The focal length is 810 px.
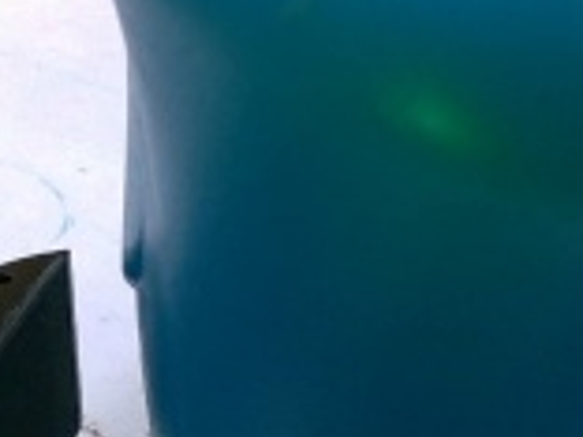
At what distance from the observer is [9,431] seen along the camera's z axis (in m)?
0.082

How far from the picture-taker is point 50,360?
10.0cm

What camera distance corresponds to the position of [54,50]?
1.298ft

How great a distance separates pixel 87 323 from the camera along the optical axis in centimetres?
24.1

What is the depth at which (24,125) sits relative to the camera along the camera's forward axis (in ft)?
1.097

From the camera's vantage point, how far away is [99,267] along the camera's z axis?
26.4 centimetres

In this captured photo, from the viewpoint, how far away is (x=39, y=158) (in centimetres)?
31.4

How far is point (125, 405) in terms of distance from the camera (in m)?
0.216

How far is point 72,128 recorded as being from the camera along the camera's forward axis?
1.104 ft
